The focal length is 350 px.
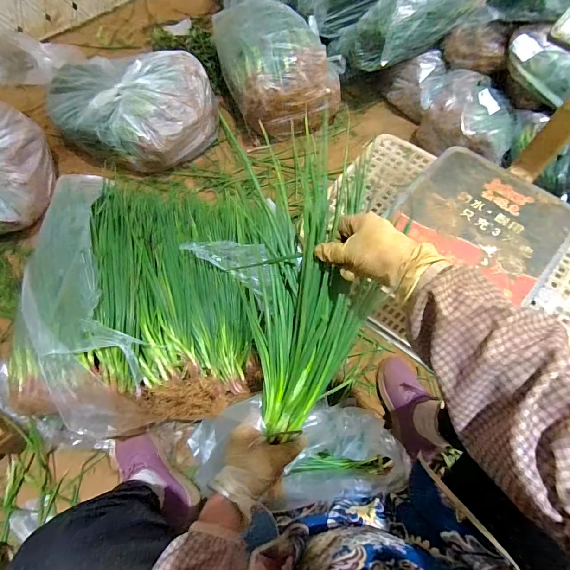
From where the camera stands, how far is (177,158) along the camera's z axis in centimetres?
99.1

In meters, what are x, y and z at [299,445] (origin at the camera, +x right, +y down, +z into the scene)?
(0.016, 0.194, 0.417)

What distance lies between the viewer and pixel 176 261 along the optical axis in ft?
2.189

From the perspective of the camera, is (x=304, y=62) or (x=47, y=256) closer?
(x=47, y=256)

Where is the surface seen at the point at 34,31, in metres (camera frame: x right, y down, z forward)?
(-0.918, -0.922, 1.243)

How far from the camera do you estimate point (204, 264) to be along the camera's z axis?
69.9 cm

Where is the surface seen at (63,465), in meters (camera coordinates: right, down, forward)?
(-0.476, 0.387, 0.700)

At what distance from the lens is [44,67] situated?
3.901ft

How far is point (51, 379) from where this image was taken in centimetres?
55.5

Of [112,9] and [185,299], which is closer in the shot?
[185,299]

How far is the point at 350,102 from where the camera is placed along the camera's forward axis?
1.241m

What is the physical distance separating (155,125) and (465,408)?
3.165 feet

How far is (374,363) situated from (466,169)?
45.9cm

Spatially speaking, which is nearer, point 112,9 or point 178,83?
point 178,83

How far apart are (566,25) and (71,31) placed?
1.548 meters

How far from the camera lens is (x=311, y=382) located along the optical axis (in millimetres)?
421

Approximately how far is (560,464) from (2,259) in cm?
117.3

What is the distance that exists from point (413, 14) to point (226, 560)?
1.274m

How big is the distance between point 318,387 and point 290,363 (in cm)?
4.7

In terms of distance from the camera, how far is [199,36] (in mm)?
1279

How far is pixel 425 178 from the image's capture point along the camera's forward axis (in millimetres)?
734

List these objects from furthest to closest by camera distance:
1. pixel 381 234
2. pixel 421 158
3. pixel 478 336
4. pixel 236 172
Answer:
1. pixel 236 172
2. pixel 421 158
3. pixel 381 234
4. pixel 478 336

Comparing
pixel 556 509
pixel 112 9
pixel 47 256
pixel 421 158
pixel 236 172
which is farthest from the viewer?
pixel 112 9
